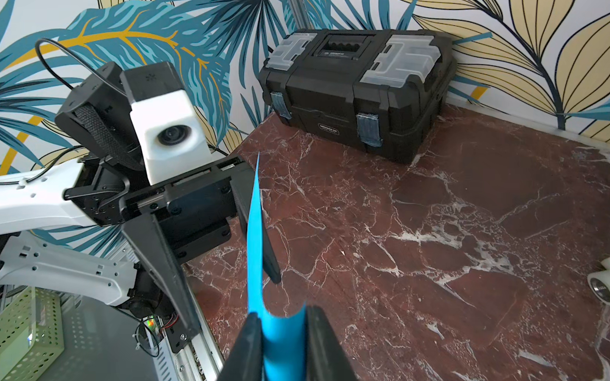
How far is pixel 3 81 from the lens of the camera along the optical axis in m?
0.43

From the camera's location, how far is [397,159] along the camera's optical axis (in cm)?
56.2

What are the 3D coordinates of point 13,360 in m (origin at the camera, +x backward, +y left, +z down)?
(-0.655, 0.801, 0.433)

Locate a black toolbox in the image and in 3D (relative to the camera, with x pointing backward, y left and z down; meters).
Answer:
(354, 87), at (-0.483, -0.092, -0.184)

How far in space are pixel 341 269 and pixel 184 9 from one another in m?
0.67

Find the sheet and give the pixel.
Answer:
[255, 244]

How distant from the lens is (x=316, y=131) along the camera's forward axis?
0.68 m

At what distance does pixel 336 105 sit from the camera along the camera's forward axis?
1.736 ft

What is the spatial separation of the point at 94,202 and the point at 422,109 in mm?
513

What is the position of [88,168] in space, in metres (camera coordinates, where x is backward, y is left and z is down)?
(-0.260, 0.240, -0.023)

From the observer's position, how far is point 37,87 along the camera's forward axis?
0.47 m

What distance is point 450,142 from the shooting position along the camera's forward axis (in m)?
0.57

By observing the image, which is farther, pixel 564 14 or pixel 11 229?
pixel 564 14

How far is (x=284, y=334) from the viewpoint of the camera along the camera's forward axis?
0.257 feet

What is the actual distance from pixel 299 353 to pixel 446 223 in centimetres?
48.7

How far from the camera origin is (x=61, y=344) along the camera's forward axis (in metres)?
0.63

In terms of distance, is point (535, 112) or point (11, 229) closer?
point (11, 229)

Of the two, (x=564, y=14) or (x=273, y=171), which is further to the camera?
(x=273, y=171)

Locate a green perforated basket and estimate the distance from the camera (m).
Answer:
(0, 342), 0.688 m

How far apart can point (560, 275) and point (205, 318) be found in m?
0.62
